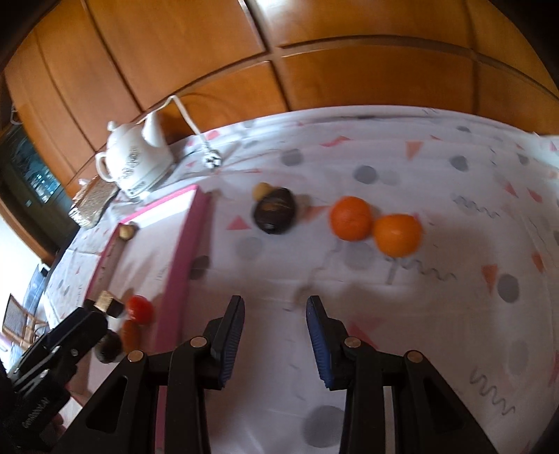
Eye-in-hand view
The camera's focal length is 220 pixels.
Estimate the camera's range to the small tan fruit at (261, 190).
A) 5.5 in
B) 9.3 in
B) 9.3 in
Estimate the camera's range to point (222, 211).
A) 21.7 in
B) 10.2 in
B) 10.2 in
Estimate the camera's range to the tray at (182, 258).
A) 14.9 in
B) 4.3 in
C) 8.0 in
C) 8.0 in
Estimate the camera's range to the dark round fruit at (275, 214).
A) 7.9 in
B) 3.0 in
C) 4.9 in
A) 7.9 in
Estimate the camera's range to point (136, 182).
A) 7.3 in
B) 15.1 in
B) 15.1 in
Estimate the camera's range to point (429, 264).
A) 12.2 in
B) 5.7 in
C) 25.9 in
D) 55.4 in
B) 5.7 in
